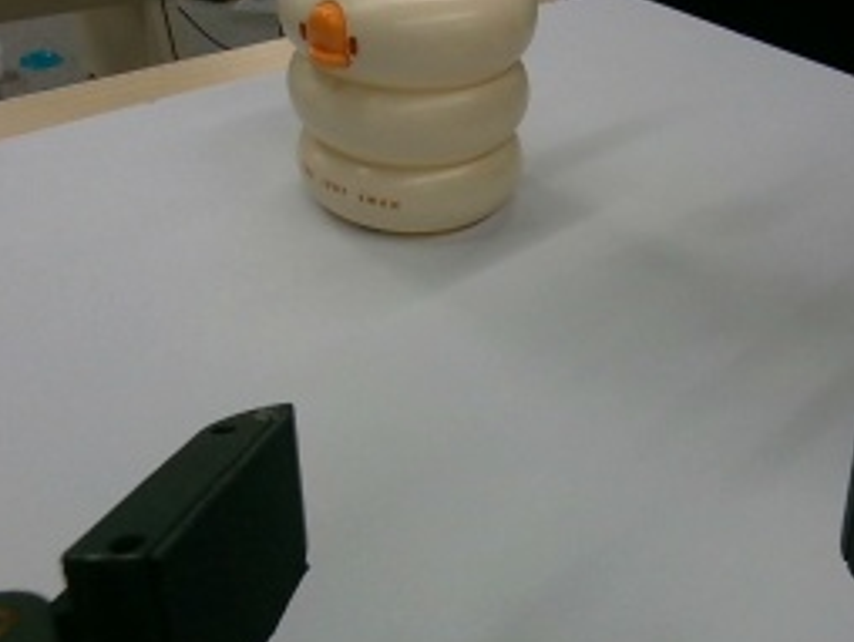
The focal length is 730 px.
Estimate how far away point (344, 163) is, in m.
0.304
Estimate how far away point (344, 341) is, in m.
0.274
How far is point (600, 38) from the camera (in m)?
0.527
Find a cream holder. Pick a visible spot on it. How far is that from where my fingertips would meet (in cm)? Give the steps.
Where the fingertips would meet: pixel (580, 442), depth ≈ 11.4 cm
Cream holder: pixel (405, 82), depth ≈ 27.1 cm
Forward = object depth - fingertip depth = 27.1 - 11.4 = 15.7 cm
Right of the fingertips ≈ -5.2 cm
Down from the fingertips ≈ -12.4 cm
Straight-line distance = √(forward² + right² + down²) = √(15.7² + (-5.2)² + (-12.4)²) = 20.7 cm
